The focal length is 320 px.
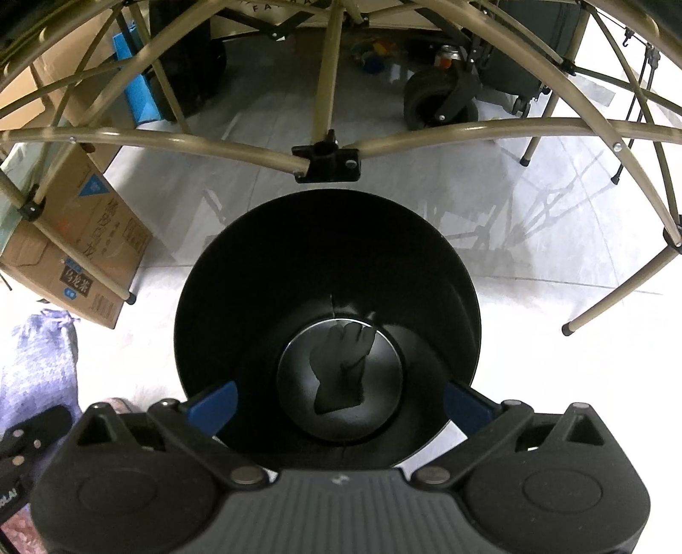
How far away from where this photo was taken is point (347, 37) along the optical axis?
81.1 cm

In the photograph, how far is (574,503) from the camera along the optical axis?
0.038 metres

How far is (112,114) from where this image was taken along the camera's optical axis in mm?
621

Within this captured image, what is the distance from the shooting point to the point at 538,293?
50.1cm

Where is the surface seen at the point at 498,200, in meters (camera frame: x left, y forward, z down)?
(-0.326, 0.579, -0.223)

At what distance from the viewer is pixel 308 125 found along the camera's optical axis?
0.681m

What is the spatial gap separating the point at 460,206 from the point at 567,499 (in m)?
0.612

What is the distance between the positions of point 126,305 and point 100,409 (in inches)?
22.55

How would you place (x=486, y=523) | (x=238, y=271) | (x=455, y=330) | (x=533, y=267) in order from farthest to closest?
(x=533, y=267) > (x=238, y=271) > (x=455, y=330) > (x=486, y=523)

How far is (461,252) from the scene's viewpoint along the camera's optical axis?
1.756 feet

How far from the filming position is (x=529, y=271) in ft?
1.697

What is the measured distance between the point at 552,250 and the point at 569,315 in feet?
0.465

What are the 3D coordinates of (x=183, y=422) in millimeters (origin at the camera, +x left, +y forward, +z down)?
(44, 75, 32)

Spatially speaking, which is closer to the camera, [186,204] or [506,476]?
[506,476]

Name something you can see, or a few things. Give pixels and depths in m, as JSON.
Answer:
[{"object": "black bin", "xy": [328, 264], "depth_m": 0.336}, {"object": "wheeled cart", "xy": [443, 102], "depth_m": 0.531}, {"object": "black glove", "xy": [343, 370], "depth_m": 0.448}]

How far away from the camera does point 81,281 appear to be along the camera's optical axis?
40.0 centimetres

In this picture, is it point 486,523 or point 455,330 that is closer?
point 486,523

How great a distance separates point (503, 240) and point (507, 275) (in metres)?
0.076
